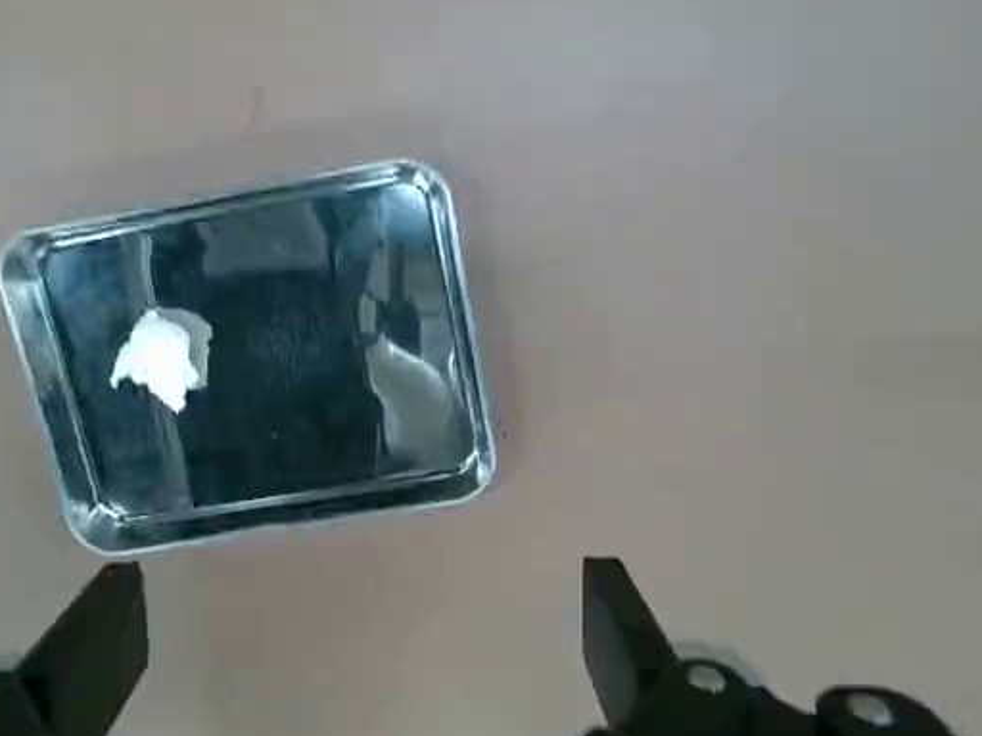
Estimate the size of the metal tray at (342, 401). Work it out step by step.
Actual span ≈ 26.8 cm
Edges: (35, 397), (470, 323)
Span in pixels = √((470 − 35)² + (397 − 323)²) = 441 px
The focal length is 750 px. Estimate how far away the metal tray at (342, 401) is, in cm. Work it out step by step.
Depth = focal length × actual span / span in pixels = 750 × 26.8 / 441 = 45.6 cm
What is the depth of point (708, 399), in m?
0.439
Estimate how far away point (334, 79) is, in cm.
41.4
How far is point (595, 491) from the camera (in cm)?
45.3
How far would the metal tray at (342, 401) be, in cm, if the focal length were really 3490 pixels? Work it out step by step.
Depth = focal length × actual span / span in pixels = 3490 × 26.8 / 441 = 212.1 cm
